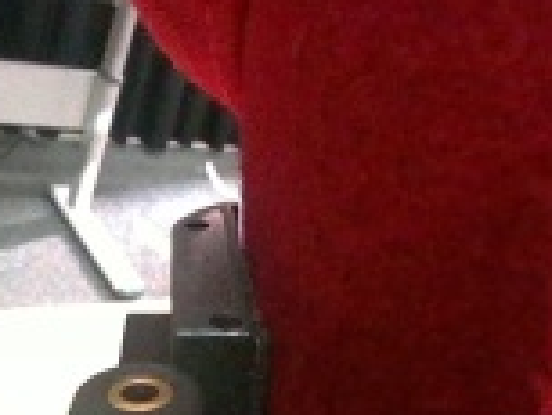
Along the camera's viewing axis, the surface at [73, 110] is 1.8 m out.
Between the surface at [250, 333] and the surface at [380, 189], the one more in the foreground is the surface at [380, 189].
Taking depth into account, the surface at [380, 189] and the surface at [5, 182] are 2.1 m apart.
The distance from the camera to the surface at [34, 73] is 1.7 m.
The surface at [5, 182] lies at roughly 2.0 m from the camera.
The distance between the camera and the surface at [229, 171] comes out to 2.7 m.
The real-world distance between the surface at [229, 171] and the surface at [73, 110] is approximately 0.9 m.
